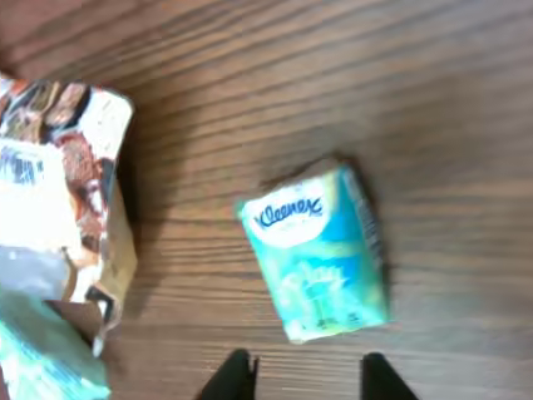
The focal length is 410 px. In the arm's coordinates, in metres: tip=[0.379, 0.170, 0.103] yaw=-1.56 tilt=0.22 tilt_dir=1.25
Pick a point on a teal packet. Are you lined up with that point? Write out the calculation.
Teal packet: pixel (310, 223)
Where the gripper would land: (362, 235)
Error right in the picture ≈ -0.021 m
Error up in the picture ≈ 0.006 m
Picture right, in the arm's axes = (cos(yaw), sin(yaw)) = (cos(-1.56), sin(-1.56)) = (0.011, -1.000)
Picture up, in the arm's axes = (-sin(yaw), cos(yaw)) = (1.000, 0.011)
Move = error right × picture right + error up × picture up = -0.021 × (0.011, -1.000) + 0.006 × (1.000, 0.011) = (0.006, 0.021) m
Goal = tip + move = (0.379, 0.170) + (0.006, 0.021) = (0.385, 0.191) m
Length of the move = √(0.006² + 0.021²) = 0.022 m
Lined up (within 0.02 m)? 0.022 ≥ 0.02, so no
